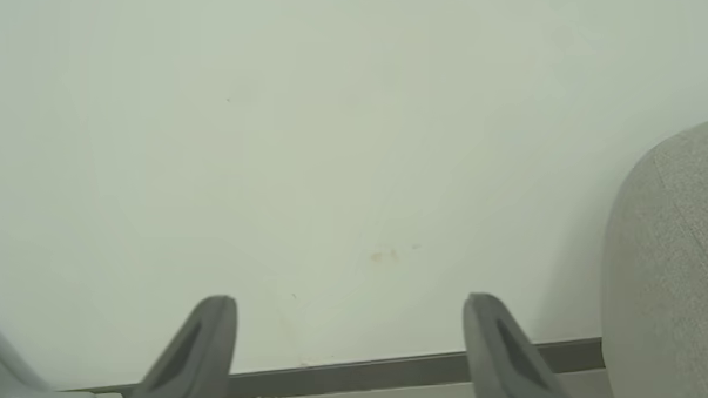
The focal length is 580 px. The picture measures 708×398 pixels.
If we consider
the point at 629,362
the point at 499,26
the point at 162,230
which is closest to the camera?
the point at 629,362

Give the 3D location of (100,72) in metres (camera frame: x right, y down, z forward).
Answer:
(-0.262, -0.129, 0.628)

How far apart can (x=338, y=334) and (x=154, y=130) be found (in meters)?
0.33

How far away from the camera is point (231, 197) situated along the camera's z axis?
2.185ft

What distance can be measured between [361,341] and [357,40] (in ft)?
1.21

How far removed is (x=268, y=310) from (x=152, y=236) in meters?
0.17

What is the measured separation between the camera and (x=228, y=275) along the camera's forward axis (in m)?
0.72

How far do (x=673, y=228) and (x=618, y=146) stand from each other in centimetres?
19.6

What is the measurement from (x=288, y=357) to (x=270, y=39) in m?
0.41

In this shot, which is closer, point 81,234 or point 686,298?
point 686,298

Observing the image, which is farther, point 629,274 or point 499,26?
point 499,26

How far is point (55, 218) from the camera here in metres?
0.73

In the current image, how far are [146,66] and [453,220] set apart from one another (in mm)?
354

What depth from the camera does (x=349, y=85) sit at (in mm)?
581

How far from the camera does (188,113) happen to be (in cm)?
62.8

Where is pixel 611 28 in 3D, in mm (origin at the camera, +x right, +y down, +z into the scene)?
(220, -145, 510)

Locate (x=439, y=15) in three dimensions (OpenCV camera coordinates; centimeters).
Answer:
(7.6, -16.0, 53.5)

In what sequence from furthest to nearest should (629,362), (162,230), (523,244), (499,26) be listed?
(162,230) → (523,244) → (499,26) → (629,362)

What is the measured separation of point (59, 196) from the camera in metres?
0.71

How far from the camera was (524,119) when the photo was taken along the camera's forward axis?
56.1cm

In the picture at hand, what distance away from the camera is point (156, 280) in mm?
746

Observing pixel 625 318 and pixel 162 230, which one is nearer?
pixel 625 318

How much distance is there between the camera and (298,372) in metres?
0.77
